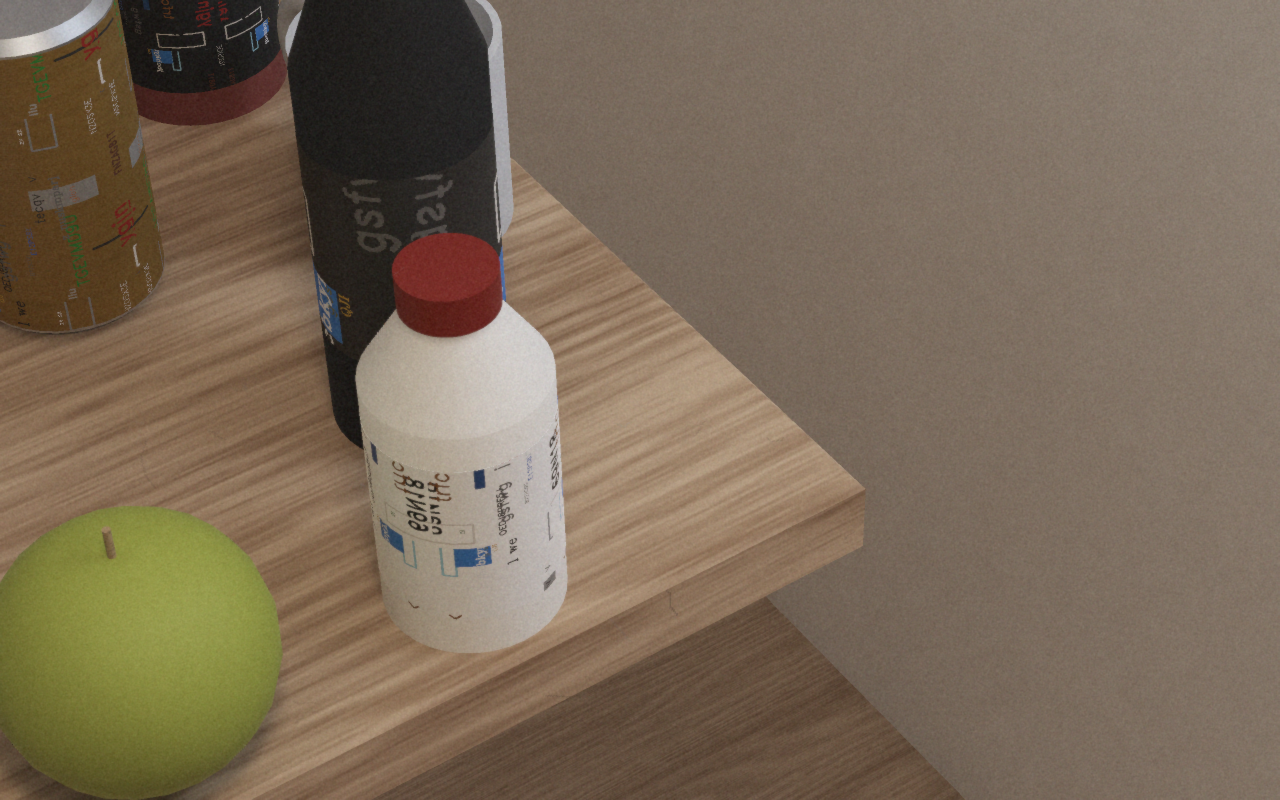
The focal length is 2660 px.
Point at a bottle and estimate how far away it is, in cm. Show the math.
Position in the image: (462, 454)
Edges: (365, 454), (559, 431)
Apparent size = √((559 - 365)² + (454 - 431)²) = 195 px
Actual size ≈ 5.6 cm
Distance = focal length · actual size / apparent size = 2660 · 5.6 / 195 = 76.4 cm
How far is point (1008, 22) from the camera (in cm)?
121.7
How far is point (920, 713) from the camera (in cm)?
157.1
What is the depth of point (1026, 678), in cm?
144.6
